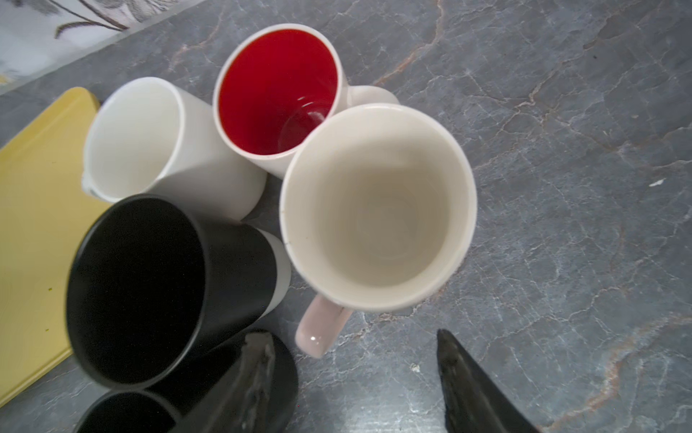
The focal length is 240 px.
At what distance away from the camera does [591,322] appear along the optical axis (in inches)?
6.35

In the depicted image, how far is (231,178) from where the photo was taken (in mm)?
180

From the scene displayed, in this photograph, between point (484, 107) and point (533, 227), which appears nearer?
point (533, 227)

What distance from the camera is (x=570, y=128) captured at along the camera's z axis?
0.601ft

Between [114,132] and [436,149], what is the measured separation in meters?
0.217

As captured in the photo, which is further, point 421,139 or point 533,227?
point 533,227

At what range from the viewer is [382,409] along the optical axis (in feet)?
0.587

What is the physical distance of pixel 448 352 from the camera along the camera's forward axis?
3.28 inches

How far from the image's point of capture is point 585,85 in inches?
7.31

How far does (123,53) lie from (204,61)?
129mm

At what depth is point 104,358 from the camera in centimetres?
12.5

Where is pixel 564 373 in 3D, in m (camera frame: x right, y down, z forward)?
(0.137, 0.101, 0.160)

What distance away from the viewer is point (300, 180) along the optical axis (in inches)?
4.44

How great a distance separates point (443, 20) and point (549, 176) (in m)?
0.155

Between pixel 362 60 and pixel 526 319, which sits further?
pixel 362 60

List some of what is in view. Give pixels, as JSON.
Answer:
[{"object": "upright pale pink ceramic mug", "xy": [378, 205]}]

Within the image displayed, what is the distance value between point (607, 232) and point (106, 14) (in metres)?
0.592

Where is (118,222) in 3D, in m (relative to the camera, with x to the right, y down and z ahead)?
(-0.132, 0.008, 0.137)
